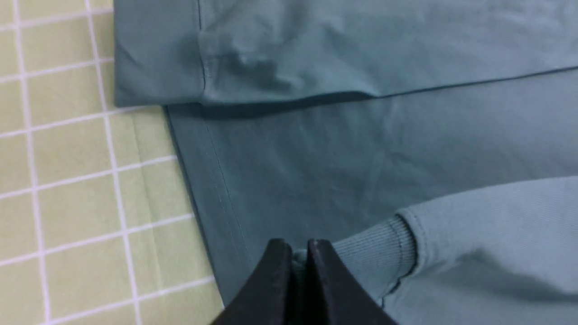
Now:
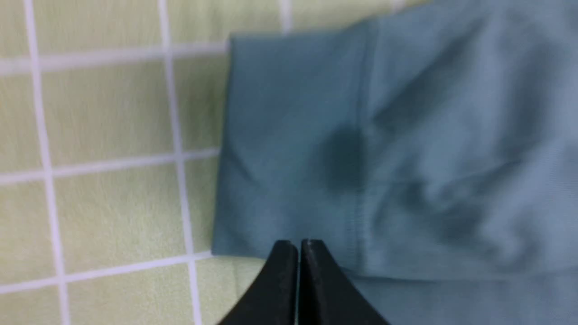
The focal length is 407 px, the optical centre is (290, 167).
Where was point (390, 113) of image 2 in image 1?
[213, 18]
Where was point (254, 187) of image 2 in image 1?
[138, 67]
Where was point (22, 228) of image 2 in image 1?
[8, 104]
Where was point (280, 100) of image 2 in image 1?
[147, 17]
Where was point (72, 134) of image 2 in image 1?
[36, 53]
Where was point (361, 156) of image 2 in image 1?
[198, 43]
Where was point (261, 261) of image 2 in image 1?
[148, 113]
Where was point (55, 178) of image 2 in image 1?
[26, 76]
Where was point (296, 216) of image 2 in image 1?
[164, 81]
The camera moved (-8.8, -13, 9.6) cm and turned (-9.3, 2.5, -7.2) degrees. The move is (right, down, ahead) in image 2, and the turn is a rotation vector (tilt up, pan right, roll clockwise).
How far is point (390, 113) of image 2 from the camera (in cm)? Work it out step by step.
Match in image 1: (213, 18)
Lens distortion: small
Without the rotation = (213, 18) rotated by (9.3, -2.5, 7.2) degrees = (213, -75)
Disparity in y = -75 - 113 = -188 px
Pixels from centre = -75 - 167 = -242 px
Depth = (focal length · move down - pixels from centre · move ahead) / disparity = (407 · (-13) - (-242) · 9.6) / (-188) = (-5291 - (-2323.2)) / (-188) = -2967.8 / (-188) = 15.8 cm
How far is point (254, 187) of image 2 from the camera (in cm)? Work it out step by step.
Match in image 1: (138, 67)
Lens distortion: small
Without the rotation = (138, 67) rotated by (9.3, -2.5, 7.2) degrees = (127, -30)
Disparity in y = -30 - 187 = -217 px
Pixels from centre = -30 - 167 = -197 px
Depth = (focal length · move down - pixels from centre · move ahead) / disparity = (407 · (-13) - (-197) · 9.6) / (-217) = (-5291 - (-1891.2)) / (-217) = -3399.8 / (-217) = 15.7 cm
